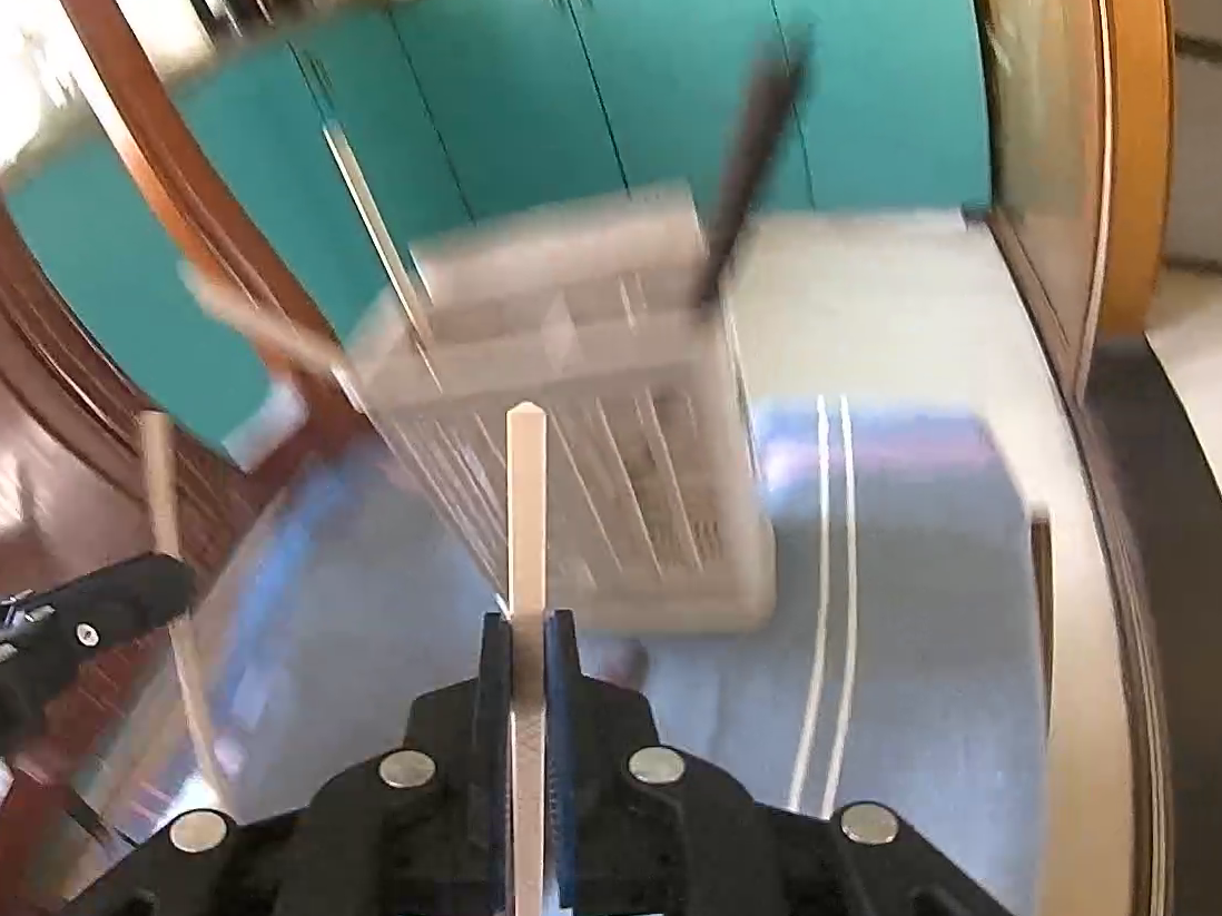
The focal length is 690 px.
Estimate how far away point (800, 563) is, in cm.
29.5
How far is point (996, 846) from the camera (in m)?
0.16
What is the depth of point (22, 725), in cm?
9.8
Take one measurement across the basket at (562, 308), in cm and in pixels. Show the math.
Physical size ~ 18.4 cm
Opposite edges: (515, 221), (598, 628)
Apparent size = sqrt((598 - 515)**2 + (628 - 221)**2) = 415 px
